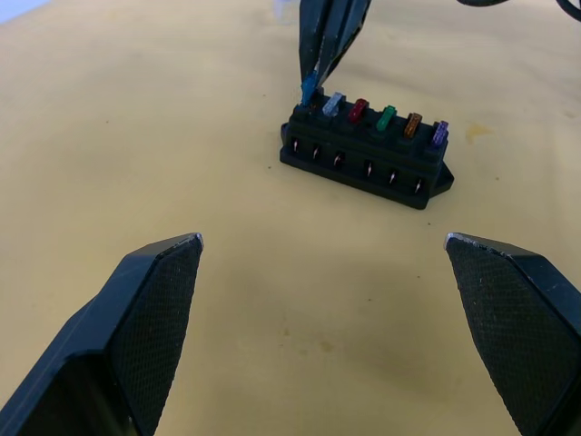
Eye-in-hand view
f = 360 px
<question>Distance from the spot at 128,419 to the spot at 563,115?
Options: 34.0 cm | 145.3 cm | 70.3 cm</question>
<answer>34.0 cm</answer>
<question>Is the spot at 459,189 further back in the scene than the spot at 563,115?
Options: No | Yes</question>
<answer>No</answer>
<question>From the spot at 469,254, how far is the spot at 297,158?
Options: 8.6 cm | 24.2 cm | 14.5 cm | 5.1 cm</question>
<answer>14.5 cm</answer>
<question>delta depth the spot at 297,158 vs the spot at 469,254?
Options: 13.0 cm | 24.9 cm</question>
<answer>13.0 cm</answer>
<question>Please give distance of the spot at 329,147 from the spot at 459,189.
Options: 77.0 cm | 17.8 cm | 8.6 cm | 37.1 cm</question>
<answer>8.6 cm</answer>
